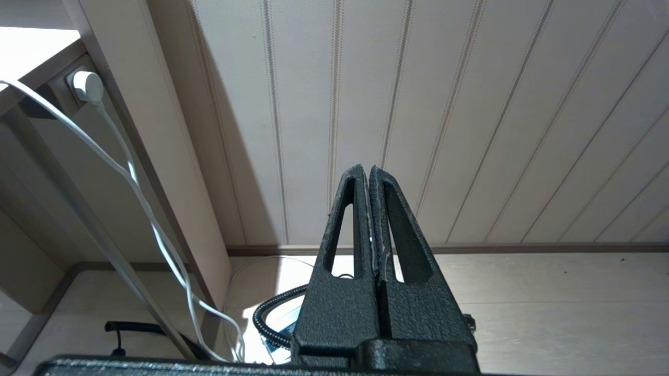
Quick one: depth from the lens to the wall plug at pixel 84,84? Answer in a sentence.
The depth is 14.9 inches.
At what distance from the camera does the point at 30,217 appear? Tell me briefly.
Around 33.3 inches.
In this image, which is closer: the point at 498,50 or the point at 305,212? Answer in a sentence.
It looks like the point at 498,50 is nearer.
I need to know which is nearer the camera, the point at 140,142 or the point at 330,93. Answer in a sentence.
The point at 140,142 is nearer.
